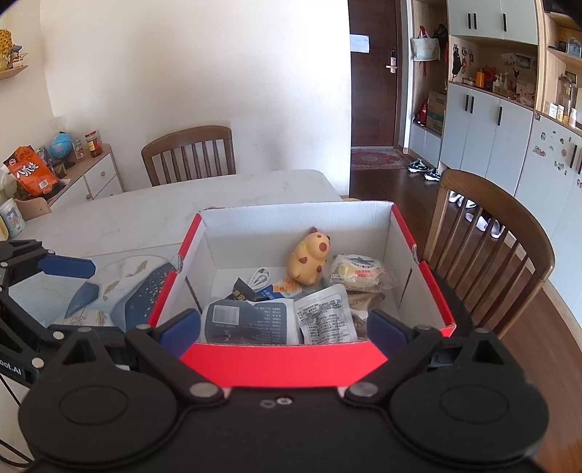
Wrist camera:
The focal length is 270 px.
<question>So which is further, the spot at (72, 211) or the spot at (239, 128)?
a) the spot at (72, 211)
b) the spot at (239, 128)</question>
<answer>b</answer>
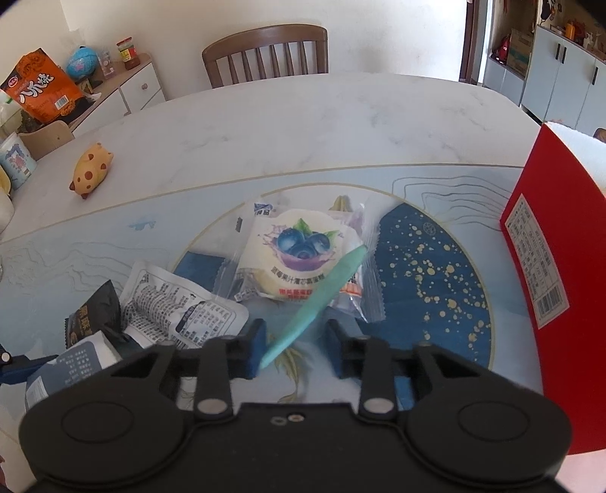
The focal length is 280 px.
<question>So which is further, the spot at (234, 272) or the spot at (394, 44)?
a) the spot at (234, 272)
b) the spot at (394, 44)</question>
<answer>b</answer>
